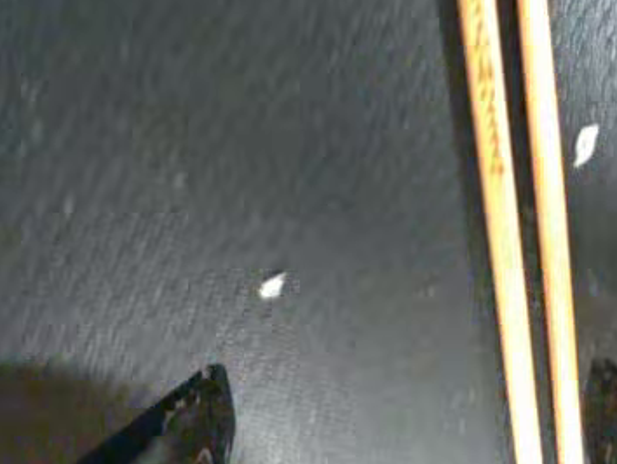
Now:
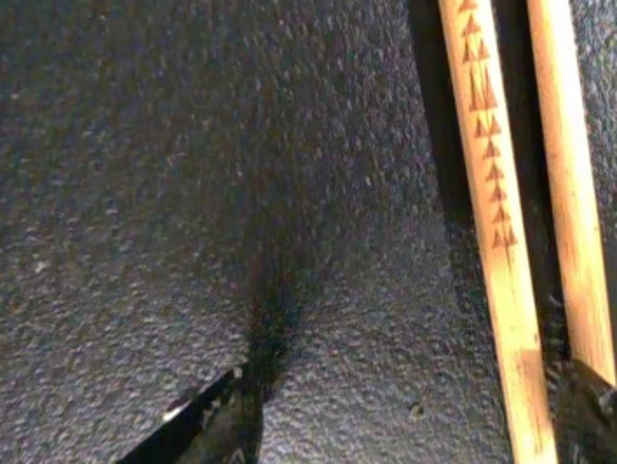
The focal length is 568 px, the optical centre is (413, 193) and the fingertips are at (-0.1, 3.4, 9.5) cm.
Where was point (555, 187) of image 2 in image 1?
[534, 141]
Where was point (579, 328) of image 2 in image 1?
[547, 239]
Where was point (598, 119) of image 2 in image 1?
[564, 89]
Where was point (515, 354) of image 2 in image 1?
[502, 252]
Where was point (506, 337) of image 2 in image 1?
[496, 239]
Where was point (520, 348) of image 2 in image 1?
[506, 247]
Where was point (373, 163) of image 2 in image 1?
[411, 112]
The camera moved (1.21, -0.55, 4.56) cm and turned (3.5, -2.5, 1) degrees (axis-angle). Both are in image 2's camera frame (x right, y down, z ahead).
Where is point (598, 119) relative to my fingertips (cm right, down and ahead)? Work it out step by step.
In image 1: (564, 89)
Lens distortion: small, but the point shifts too little to triangulate reliably
Estimated depth ≈ 9.9 cm
Right of the camera = (x − centre x) × depth / focal length = (598 − 413) × 9.9 / 568 = 3.2 cm
Down from the camera = (y − centre y) × depth / focal length = (119 − 193) × 9.9 / 568 = -1.3 cm
From the fingertips = (right, down, depth) − fingertips = (3.2, -1.3, 9.9) − (-0.1, 3.4, 9.5) = (3.3, -4.7, 0.4) cm
If I closed now, would that point be between the fingertips? no
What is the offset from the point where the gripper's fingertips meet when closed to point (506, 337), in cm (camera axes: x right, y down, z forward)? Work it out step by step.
In image 1: (496, 239)
Lens distortion: small
Corrected for the turn = (496, 239) rotated by (-3.5, 2.5, -1) degrees = (523, 273)
Disparity in y = 273 − 337 = -64 px
Pixels from centre = 273 − 193 = 80 px
Depth = (focal length × move down − pixels from centre × move ahead) / disparity = (568 × (-0.55) − 80 × 4.56) / (-64) = (-312.4 − 364.8) / (-64) = -677.2 / (-64) = 10.6 cm
Right of the camera = (x − centre x) × depth / focal length = (506 − 413) × 10.6 / 568 = 1.7 cm
Down from the camera = (y − centre y) × depth / focal length = (337 − 193) × 10.6 / 568 = 2.7 cm
From the fingertips = (right, down, depth) − fingertips = (1.7, 2.7, 10.6) − (-0.1, 3.4, 9.5) = (1.8, -0.7, 1.1) cm
If I closed now, would that point be between the fingertips? maybe
